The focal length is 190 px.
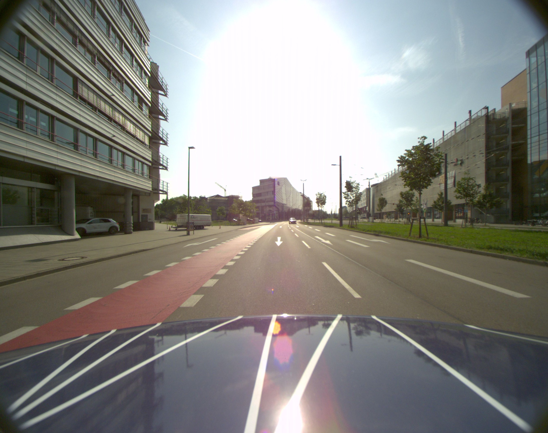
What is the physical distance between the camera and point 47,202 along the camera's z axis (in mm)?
12705

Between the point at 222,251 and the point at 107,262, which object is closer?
the point at 107,262

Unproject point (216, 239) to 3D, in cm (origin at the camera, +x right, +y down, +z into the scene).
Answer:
(-484, 171, 1597)

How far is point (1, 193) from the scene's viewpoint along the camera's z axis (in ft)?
30.9

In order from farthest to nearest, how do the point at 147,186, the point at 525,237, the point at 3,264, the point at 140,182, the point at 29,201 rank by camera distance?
the point at 147,186, the point at 140,182, the point at 525,237, the point at 29,201, the point at 3,264

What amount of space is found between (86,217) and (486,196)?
5404 cm

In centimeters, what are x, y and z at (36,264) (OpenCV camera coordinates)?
(-857, 164, 691)

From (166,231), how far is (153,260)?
16396 mm

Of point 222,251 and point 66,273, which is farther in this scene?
point 222,251

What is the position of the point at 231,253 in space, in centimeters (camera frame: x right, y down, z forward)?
(-212, 167, 931)

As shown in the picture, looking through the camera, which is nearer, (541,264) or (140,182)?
(541,264)

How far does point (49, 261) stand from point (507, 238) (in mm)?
25914

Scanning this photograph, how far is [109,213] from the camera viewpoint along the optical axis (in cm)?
2219

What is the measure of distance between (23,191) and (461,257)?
21.5 meters

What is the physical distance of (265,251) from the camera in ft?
31.5

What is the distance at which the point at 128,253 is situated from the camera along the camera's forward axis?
30.0ft

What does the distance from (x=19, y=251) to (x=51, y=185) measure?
183 inches

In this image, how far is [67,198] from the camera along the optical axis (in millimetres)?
12112

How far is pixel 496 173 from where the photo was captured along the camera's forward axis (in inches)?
1568

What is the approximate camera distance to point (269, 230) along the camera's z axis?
24.5m

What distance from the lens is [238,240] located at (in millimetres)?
14344

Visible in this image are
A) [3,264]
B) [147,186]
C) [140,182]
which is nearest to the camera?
[3,264]

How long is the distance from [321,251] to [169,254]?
290 inches
